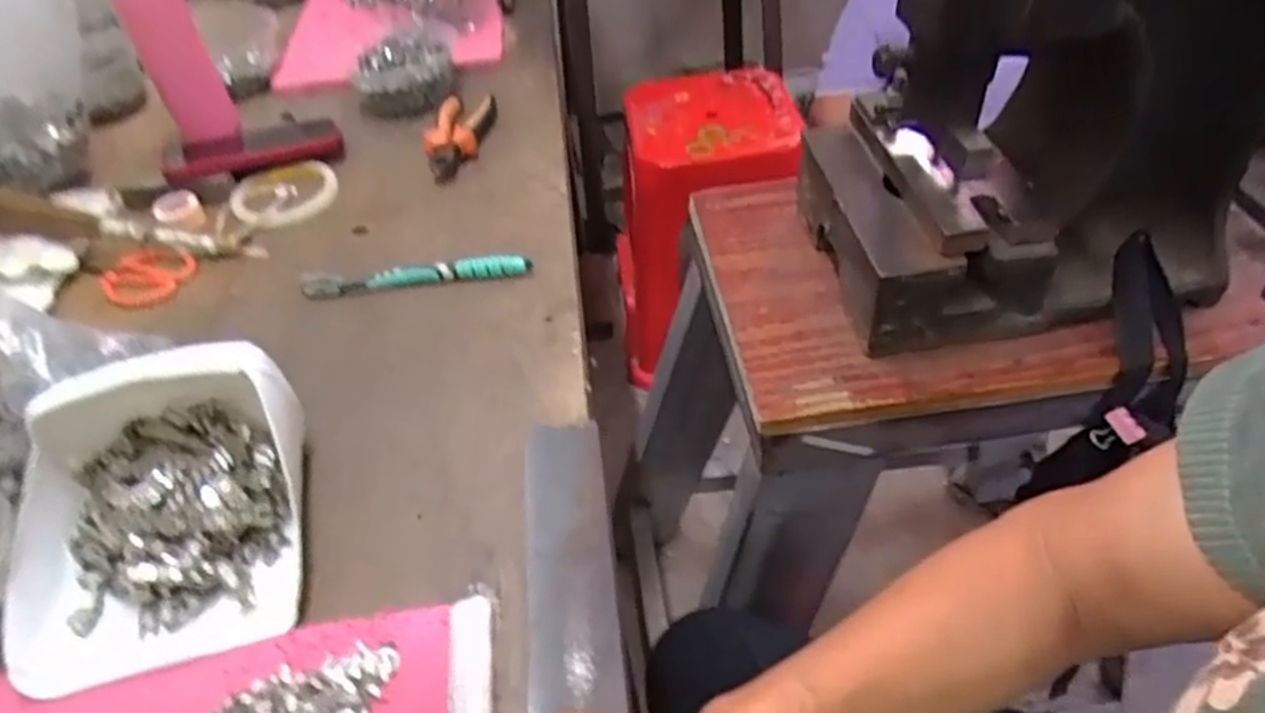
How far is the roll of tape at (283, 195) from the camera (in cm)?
78.1
